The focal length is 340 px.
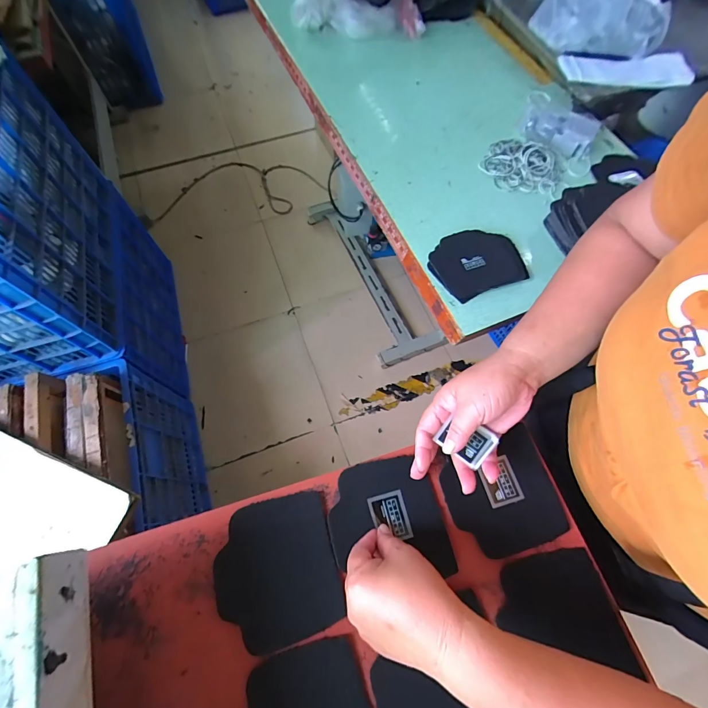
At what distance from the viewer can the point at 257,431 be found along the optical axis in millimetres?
1248

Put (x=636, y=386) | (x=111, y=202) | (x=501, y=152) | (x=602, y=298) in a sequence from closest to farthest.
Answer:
(x=636, y=386)
(x=602, y=298)
(x=501, y=152)
(x=111, y=202)

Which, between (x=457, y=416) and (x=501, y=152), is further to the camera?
(x=501, y=152)

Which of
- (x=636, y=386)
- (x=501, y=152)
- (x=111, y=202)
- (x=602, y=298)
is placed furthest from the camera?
(x=111, y=202)

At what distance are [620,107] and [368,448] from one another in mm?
1143

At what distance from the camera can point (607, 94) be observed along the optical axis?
0.73m

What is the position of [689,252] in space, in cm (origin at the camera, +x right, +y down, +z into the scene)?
(21.6, -6.5, 22.1)

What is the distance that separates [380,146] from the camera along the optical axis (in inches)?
28.47

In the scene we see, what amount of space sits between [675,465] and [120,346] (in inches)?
42.88

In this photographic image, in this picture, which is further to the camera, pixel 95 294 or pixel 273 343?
pixel 273 343

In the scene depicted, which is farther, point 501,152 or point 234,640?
point 501,152

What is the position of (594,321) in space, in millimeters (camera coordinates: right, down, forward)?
(229, -31, 328)

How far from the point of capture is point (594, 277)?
33.1cm

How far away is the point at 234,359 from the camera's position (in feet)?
4.32

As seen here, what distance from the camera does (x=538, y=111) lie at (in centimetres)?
73.2

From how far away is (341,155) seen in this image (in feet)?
2.46

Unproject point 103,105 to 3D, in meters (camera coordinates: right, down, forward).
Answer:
(-1.408, -1.398, 1.937)

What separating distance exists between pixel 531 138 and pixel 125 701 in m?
1.01

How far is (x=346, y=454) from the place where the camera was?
1.21 m

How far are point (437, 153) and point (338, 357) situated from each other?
78.0 cm

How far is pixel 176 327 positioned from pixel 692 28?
175.2 centimetres

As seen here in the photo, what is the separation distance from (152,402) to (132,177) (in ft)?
4.66

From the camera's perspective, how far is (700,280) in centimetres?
21.0
